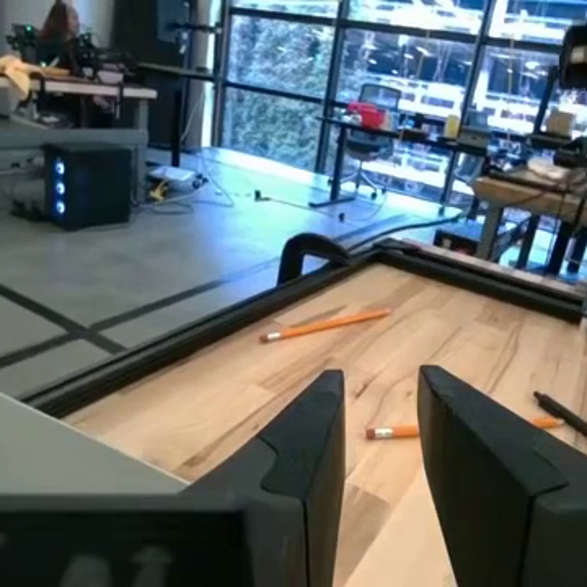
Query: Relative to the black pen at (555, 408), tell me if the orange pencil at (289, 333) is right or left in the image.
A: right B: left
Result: B
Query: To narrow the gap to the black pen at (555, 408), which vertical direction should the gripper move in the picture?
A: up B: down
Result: B
